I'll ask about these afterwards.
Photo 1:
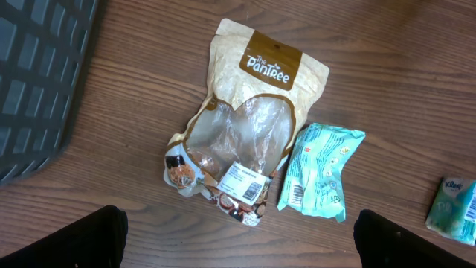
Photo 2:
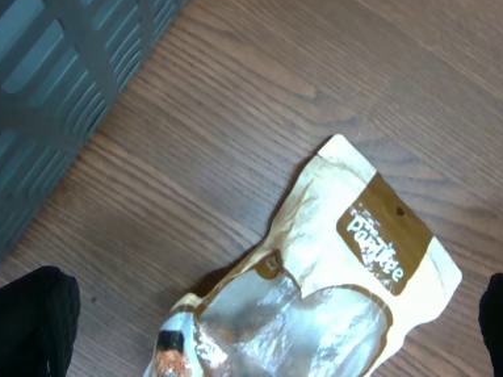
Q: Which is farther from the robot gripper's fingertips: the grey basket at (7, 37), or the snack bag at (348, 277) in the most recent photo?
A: the snack bag
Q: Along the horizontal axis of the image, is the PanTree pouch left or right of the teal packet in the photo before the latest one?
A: left
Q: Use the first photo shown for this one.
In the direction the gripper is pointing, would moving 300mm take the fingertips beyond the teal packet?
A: yep
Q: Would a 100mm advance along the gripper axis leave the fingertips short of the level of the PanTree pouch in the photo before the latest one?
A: yep
